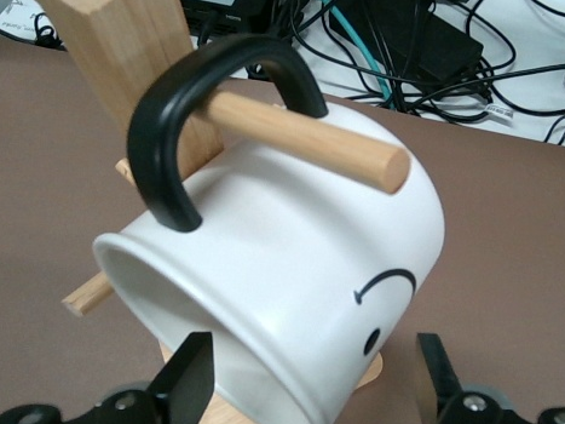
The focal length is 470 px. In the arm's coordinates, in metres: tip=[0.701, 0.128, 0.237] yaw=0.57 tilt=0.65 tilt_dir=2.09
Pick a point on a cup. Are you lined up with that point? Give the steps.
Cup: at (297, 309)
Spot straight below the gripper: (313, 369)
Offset right in the image ~ -0.003 m
Offset up in the image ~ 0.006 m
Image right, in the arm's axes = (cos(yaw), sin(yaw)) = (cos(0.57), sin(0.57)) = (0.842, 0.540)
Image up, in the arm's axes = (-sin(yaw), cos(yaw)) = (-0.540, 0.842)
Move = offset right * image right + offset up * image up = -0.003 * (0.842, 0.540) + 0.006 * (-0.540, 0.842) = (-0.006, 0.003) m
New position = tip + move = (0.701, 0.128) + (-0.006, 0.003) = (0.695, 0.131) m
Distance to move = sqrt((-0.006)**2 + 0.003**2) = 0.007 m
Lined up (within 0.02 m)? 0.007 < 0.02, so yes
